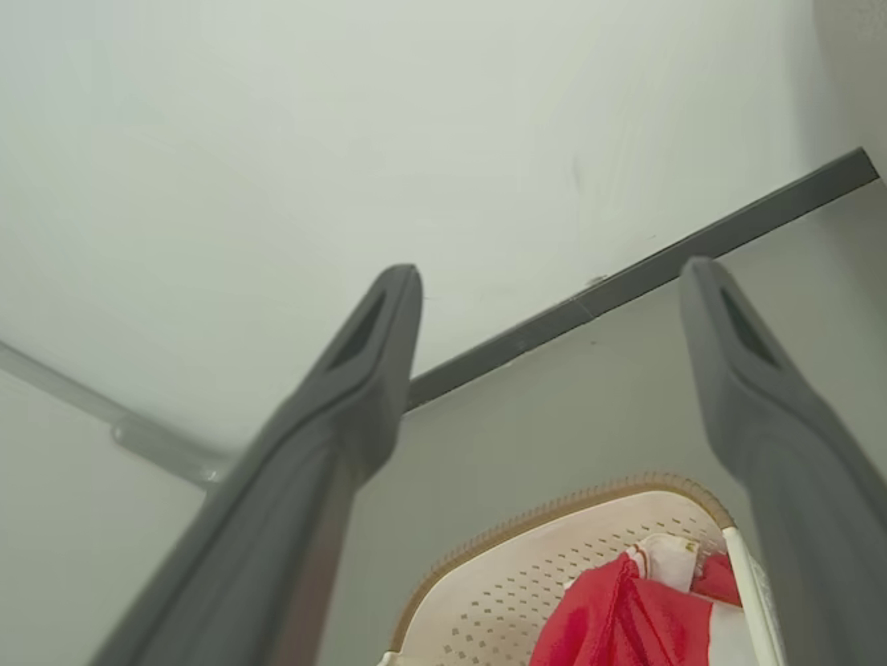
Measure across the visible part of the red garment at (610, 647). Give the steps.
Real size ≈ 11.3 cm
Endpoints: (536, 647), (708, 647)
Apparent size = 708 - 536 = 172 px
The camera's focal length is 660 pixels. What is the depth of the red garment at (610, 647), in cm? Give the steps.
Depth = focal length · real size / apparent size = 660 · 11.3 / 172 = 43.4 cm
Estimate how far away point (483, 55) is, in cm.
57.9
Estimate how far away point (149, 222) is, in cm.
71.4
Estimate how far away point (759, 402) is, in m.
0.079
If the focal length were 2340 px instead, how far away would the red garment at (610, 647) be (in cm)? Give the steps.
Depth = focal length · real size / apparent size = 2340 · 11.3 / 172 = 153.7 cm
